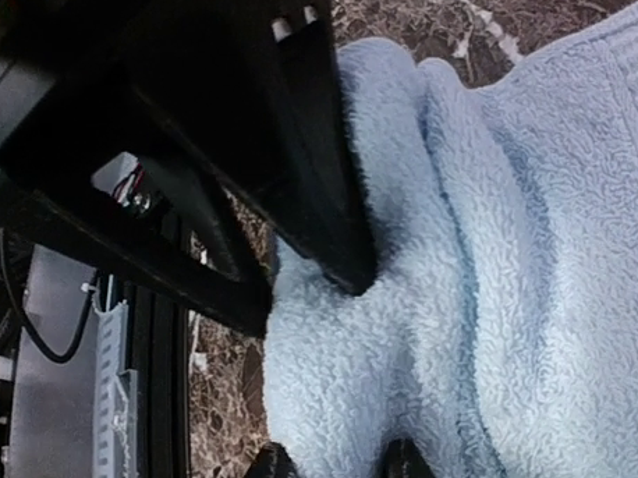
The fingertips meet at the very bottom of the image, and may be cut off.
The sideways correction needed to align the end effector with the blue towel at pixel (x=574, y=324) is 4.7 cm right.
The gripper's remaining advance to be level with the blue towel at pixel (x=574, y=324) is 0.7 cm.
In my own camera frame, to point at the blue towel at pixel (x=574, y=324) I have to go up.
